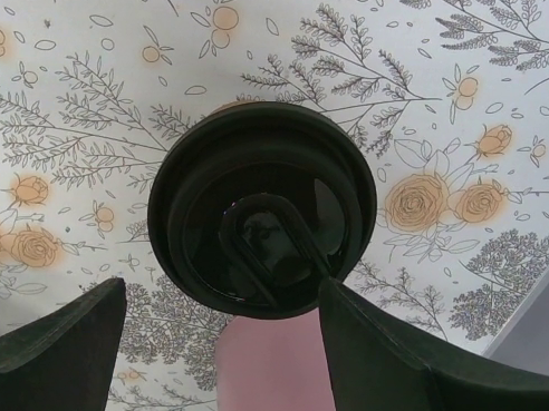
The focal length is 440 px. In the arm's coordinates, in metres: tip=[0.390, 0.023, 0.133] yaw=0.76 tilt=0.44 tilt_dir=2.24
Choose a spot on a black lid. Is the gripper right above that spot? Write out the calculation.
Black lid: pixel (262, 204)
Where the gripper would land: (219, 261)
Error right in the image ≈ 0.016 m
Error up in the image ≈ 0.024 m
Image right, in the arm's axes = (cos(yaw), sin(yaw)) = (cos(0.76), sin(0.76)) = (0.725, 0.689)
Image up, in the arm's axes = (-sin(yaw), cos(yaw)) = (-0.689, 0.725)
Move = error right · image right + error up · image up = 0.016 · (0.725, 0.689) + 0.024 · (-0.689, 0.725) = (-0.005, 0.028) m
Target = tip + move = (0.390, 0.023) + (-0.005, 0.028) = (0.385, 0.051) m
Length of the move = √((-0.005)² + 0.028²) = 0.028 m
Lined up (within 0.02 m)? 0.028 ≥ 0.02, so no
